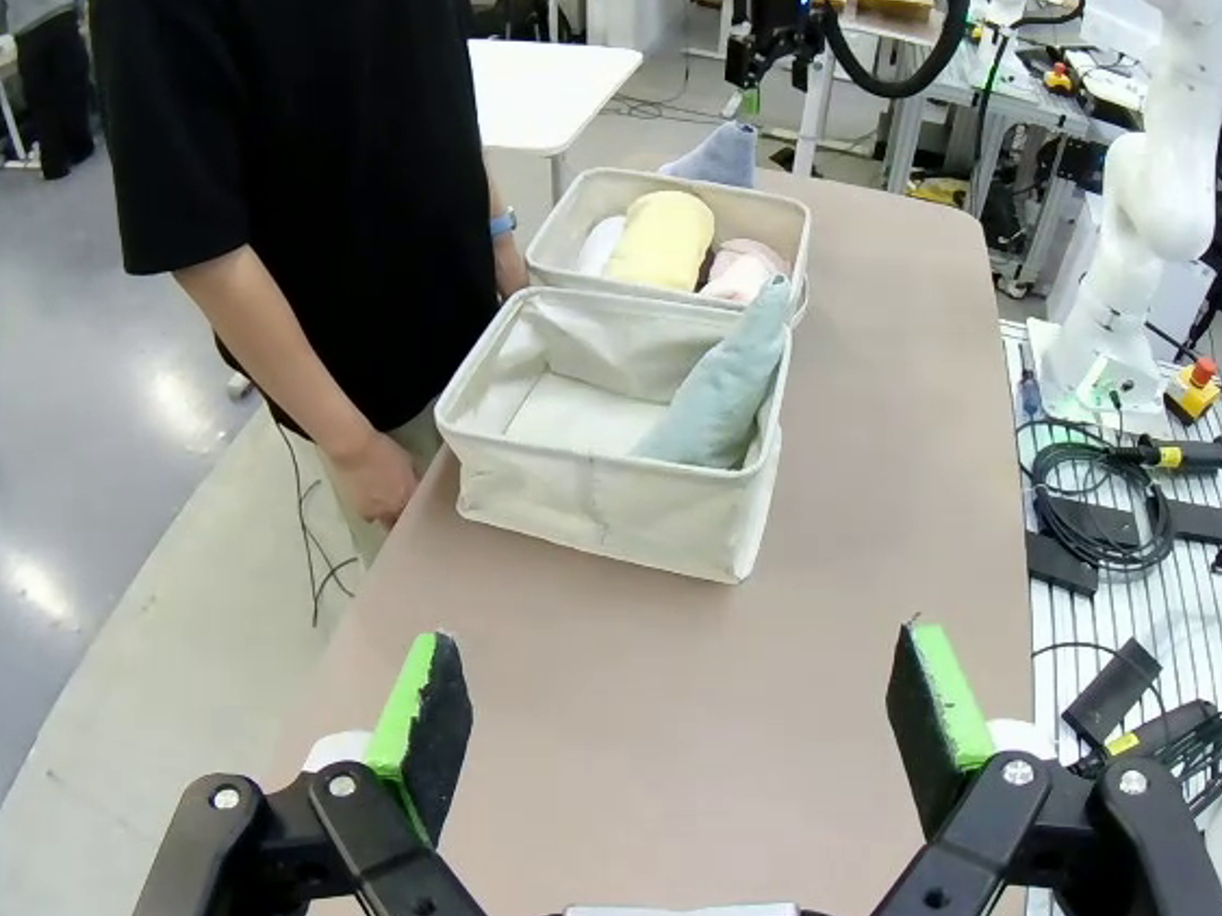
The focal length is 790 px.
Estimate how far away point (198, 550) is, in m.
1.707
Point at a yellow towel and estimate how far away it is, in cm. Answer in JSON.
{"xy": [669, 231], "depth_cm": 85.2}
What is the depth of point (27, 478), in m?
1.824
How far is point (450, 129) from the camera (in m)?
0.742
